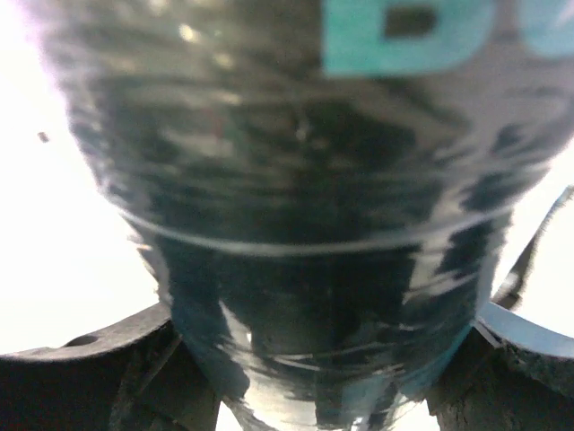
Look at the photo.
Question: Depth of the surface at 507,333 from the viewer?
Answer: about 72 mm

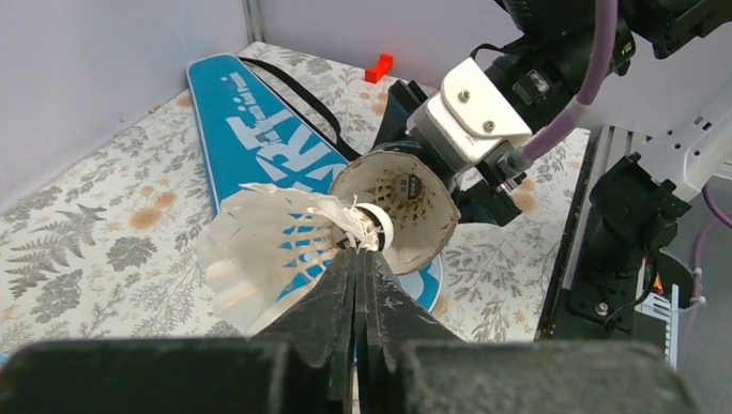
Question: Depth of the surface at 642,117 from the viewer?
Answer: about 765 mm

